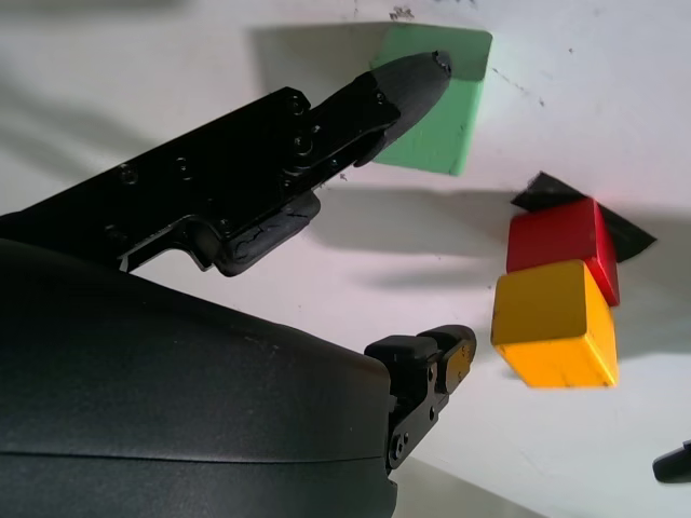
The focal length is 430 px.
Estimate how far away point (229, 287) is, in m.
0.429
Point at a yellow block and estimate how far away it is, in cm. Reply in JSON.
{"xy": [553, 324], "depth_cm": 20.0}
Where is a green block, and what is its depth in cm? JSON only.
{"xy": [435, 146], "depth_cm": 19.0}
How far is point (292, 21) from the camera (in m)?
0.213
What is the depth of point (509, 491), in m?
0.654
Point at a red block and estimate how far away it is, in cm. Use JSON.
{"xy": [565, 232], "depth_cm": 23.2}
